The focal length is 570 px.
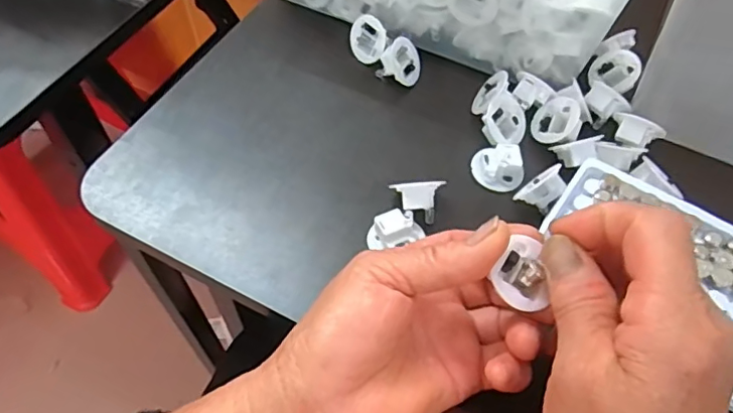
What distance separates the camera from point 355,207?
1.134 ft

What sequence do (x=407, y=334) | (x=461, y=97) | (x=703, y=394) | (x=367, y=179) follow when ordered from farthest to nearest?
(x=461, y=97), (x=367, y=179), (x=407, y=334), (x=703, y=394)

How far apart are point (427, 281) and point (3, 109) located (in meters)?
0.320

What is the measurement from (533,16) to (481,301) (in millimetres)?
190

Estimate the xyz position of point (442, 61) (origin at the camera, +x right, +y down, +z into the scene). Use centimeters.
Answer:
(5.6, -10.6, 41.6)

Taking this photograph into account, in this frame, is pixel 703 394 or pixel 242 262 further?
pixel 242 262

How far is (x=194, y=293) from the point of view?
71.9 cm

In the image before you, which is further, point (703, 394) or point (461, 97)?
point (461, 97)

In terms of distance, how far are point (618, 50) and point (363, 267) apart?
26.8 cm

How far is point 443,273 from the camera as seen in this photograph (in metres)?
0.238

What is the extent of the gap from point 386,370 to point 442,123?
0.195 metres

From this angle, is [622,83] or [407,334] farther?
[622,83]

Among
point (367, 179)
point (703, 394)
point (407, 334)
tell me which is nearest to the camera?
point (703, 394)

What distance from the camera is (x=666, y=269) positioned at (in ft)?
0.645

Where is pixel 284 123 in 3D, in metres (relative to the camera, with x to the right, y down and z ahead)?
(-0.055, -0.056, 0.381)

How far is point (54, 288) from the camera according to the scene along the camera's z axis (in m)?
1.064

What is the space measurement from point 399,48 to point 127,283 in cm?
91.7

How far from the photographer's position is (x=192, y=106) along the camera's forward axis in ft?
1.278

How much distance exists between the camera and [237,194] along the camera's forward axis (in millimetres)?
347

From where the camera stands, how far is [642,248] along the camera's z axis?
205mm

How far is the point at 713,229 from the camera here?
1.026ft

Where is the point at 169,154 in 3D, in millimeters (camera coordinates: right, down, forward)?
(-127, -33, 364)

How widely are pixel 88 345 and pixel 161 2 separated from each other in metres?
0.848
